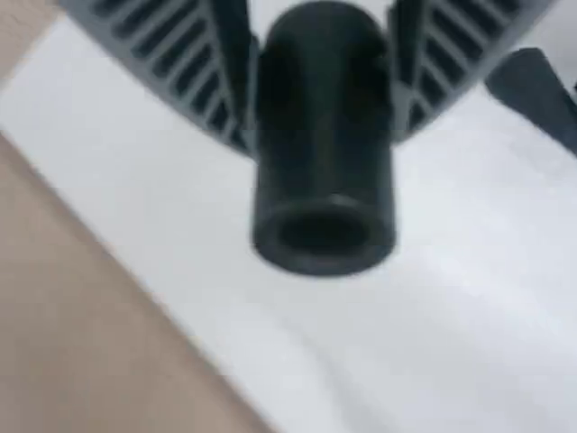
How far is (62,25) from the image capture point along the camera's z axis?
23.0cm

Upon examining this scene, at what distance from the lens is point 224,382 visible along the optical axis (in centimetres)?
26.8

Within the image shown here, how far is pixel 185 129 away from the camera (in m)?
0.250

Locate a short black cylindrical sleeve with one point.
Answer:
[325,180]

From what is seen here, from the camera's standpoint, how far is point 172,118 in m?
0.247

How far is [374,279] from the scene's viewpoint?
281mm
